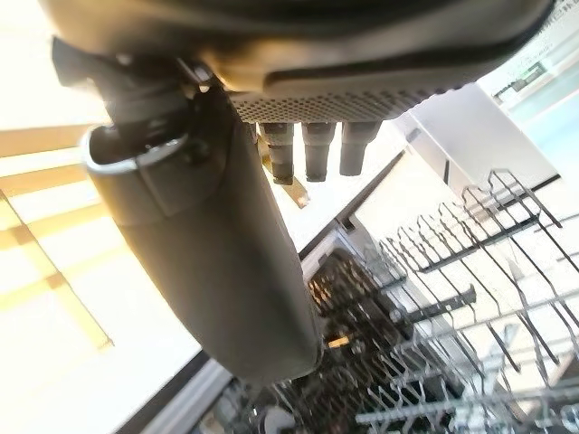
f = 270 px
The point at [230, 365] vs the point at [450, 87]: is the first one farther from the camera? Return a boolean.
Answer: True
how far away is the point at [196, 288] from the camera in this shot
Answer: Approximately 6.7 cm.
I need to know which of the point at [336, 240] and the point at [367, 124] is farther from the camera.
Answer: The point at [336, 240].
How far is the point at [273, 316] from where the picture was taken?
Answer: Approximately 7.9 cm.
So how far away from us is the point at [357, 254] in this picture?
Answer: Approximately 54.0 cm.
